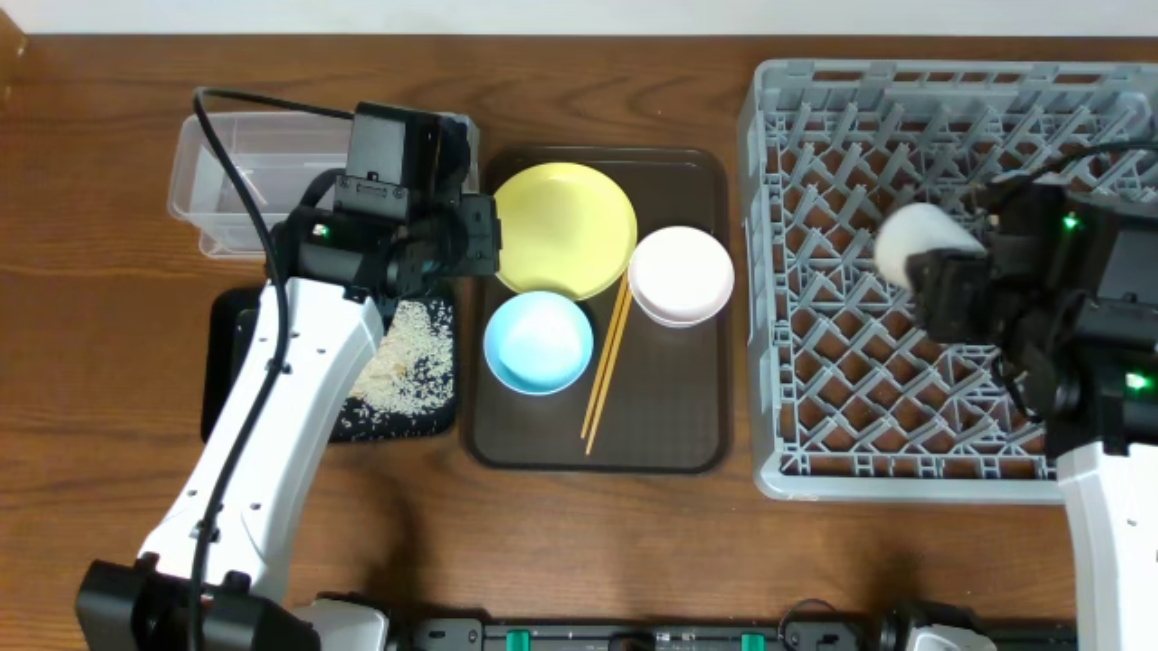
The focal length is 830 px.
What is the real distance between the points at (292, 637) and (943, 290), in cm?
49.8
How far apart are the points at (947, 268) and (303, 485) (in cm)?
47.1
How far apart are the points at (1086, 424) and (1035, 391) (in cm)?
4.1
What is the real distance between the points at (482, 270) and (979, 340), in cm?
39.3
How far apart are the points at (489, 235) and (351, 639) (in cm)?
32.9
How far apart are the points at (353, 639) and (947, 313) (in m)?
0.515
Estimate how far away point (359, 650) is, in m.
0.644
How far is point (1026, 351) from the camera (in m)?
0.551
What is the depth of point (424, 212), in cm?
62.0
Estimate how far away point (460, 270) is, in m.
0.680
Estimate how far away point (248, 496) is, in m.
0.426
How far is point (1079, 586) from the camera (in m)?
0.460
